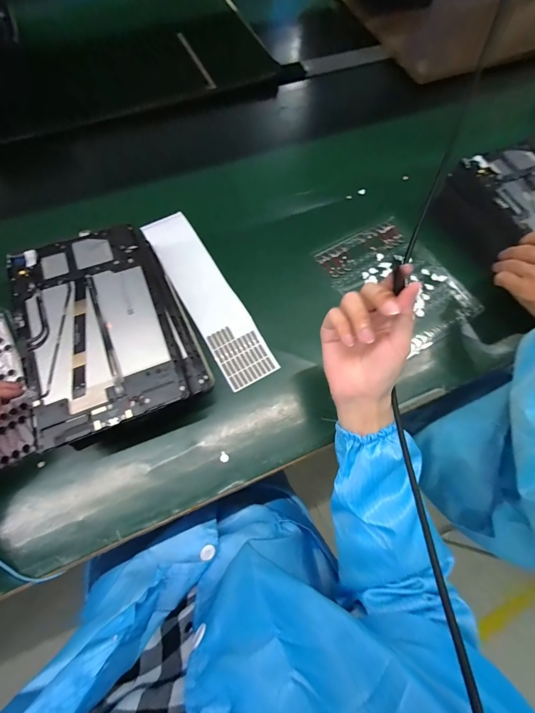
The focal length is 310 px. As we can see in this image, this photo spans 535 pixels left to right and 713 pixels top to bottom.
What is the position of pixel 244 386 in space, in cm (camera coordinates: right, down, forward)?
(-3.0, 4.0, 40.4)

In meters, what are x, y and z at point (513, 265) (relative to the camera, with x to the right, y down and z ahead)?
(0.300, -0.111, 0.377)

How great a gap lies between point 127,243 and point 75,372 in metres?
0.168

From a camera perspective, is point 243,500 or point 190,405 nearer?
point 190,405

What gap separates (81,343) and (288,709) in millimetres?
340

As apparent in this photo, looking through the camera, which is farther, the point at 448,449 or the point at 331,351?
the point at 448,449

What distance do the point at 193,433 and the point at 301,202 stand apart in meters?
0.414

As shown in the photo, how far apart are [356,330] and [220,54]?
33.20 inches

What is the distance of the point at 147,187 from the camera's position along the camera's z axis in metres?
0.511

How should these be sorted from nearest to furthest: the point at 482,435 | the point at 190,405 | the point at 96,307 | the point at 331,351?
the point at 331,351 < the point at 96,307 < the point at 190,405 < the point at 482,435

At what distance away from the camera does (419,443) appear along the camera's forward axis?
1.983ft

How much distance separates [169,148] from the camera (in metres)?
0.695

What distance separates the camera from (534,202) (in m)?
0.437

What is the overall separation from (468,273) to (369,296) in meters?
0.343

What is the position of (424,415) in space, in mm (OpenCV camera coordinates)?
(310, 117, 611)

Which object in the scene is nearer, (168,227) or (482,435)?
(168,227)

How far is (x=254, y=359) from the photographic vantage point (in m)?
0.419

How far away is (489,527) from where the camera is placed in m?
0.508

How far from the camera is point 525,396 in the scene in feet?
1.166

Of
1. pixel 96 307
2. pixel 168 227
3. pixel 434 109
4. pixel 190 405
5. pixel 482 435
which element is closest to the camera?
pixel 96 307

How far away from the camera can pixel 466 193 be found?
470 mm

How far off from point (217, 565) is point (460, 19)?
1.258m

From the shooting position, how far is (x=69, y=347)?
33.1 centimetres
